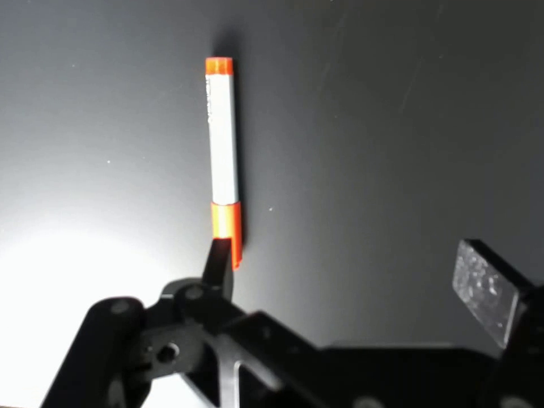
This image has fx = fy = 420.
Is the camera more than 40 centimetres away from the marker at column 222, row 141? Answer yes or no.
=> No.
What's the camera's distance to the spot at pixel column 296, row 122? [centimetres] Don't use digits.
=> Twenty-eight centimetres.
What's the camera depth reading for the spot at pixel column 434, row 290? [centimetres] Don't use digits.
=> Thirty-three centimetres.
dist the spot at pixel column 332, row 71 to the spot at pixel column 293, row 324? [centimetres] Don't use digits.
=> Nineteen centimetres.
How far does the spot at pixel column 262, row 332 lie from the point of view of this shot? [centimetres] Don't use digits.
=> Nine centimetres.
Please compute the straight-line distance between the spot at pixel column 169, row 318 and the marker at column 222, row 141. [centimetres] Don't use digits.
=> Seventeen centimetres.
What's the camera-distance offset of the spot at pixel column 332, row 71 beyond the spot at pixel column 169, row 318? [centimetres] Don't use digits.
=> Sixteen centimetres.
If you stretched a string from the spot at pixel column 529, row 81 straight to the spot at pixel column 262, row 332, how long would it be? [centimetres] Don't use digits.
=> Twenty-nine centimetres.
